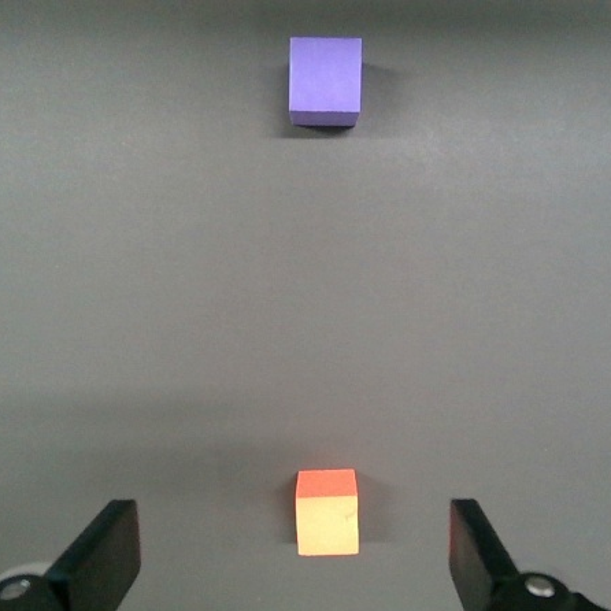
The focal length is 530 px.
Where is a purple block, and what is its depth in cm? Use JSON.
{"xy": [326, 80], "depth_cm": 45.0}
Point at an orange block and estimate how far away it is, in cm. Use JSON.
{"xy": [326, 511], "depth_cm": 51.9}
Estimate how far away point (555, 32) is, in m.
0.496
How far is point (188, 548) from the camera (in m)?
0.590
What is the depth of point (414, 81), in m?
0.505
